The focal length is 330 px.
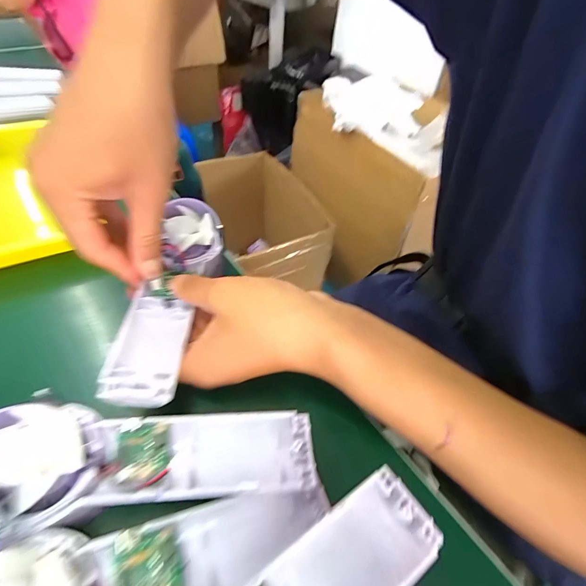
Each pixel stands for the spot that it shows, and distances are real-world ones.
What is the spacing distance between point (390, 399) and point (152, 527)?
138 millimetres

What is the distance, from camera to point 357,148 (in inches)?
41.10

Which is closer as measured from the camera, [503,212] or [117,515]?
[117,515]

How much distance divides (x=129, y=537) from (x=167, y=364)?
3.71 inches

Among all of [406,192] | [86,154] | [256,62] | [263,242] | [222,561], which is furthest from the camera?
[256,62]

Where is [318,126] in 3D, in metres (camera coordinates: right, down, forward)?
(0.072, -0.504, 1.077)

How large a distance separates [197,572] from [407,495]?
110 millimetres

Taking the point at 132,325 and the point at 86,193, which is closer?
the point at 86,193

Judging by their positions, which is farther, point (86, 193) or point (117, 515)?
point (86, 193)

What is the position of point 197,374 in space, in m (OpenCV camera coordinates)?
(-0.060, 0.051, 0.198)

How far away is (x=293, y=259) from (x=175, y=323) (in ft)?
2.089

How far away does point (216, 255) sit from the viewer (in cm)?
27.7

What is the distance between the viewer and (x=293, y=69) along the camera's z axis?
4.263ft

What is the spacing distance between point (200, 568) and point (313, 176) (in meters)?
1.023

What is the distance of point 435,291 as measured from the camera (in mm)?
345

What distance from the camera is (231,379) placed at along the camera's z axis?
20.4cm

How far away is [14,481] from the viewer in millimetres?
138

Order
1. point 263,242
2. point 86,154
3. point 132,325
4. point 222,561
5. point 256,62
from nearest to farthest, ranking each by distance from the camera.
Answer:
point 222,561 < point 86,154 < point 132,325 < point 263,242 < point 256,62

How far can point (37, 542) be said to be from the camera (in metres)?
0.133

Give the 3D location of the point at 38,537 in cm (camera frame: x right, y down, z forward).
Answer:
(-11.7, 11.2, 13.5)

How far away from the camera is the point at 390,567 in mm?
143

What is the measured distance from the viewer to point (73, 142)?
0.548 feet

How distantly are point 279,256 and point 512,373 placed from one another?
2.074ft
